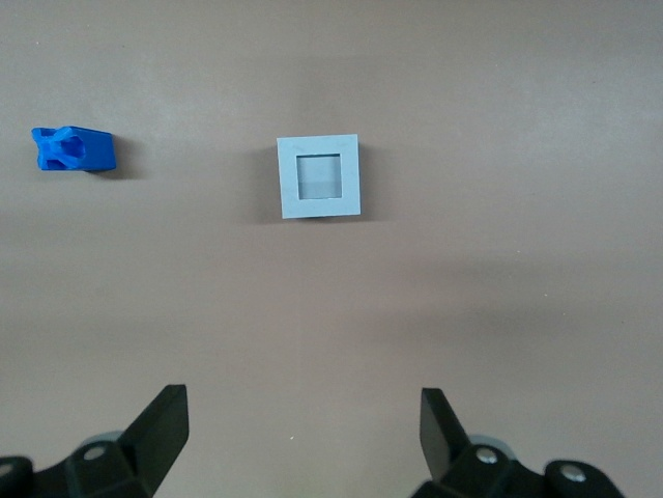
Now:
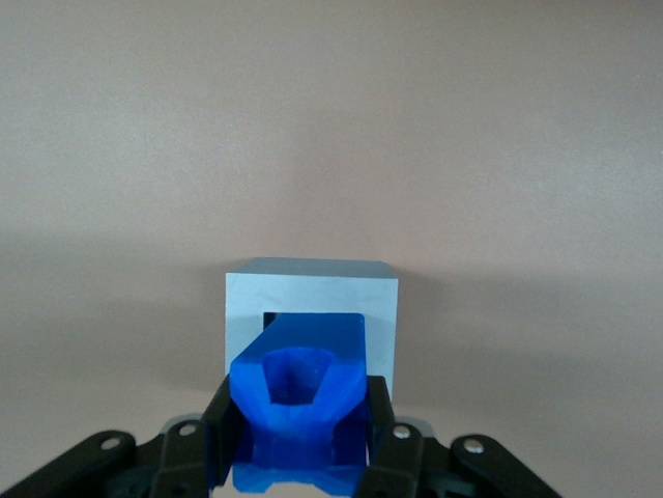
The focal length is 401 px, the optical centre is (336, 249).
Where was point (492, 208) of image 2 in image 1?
[408, 104]
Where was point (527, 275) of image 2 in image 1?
[431, 140]
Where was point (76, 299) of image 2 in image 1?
[185, 179]
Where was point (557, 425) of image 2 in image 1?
[456, 223]
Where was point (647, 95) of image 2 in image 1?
[485, 34]
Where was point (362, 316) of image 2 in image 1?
[340, 154]
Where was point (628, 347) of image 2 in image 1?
[489, 175]
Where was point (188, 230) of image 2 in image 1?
[244, 133]
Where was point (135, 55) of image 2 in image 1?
[204, 36]
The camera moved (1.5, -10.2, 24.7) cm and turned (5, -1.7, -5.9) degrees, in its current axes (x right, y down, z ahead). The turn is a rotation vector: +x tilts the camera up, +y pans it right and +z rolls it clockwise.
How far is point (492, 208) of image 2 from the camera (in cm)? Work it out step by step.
Match in image 1: (408, 104)
Lens distortion: small
Without the rotation = (408, 104) rotated by (-5, 1.7, 5.9) degrees = (431, 150)
Disparity in x = 431 − 492 = -61 px
Pixels from centre = 431 − 336 = 95 px
Depth = (focal length × move right − pixels from centre × move ahead) / disparity = (401 × 1.5 − 95 × 24.7) / (-61) = (601.5 − 2346.5) / (-61) = -1745 / (-61) = 28.6 cm
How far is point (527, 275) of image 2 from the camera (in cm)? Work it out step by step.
Match in image 1: (431, 140)
Lens distortion: small
Without the rotation = (431, 140) rotated by (-5, 1.7, 5.9) degrees = (451, 187)
Disparity in y = 187 − 275 = -88 px
Pixels from centre = 187 − 249 = -62 px
Depth = (focal length × move down − pixels from centre × move ahead) / disparity = (401 × (-10.2) − (-62) × 24.7) / (-88) = (-4090.2 − (-1531.4)) / (-88) = -2558.8 / (-88) = 29.1 cm
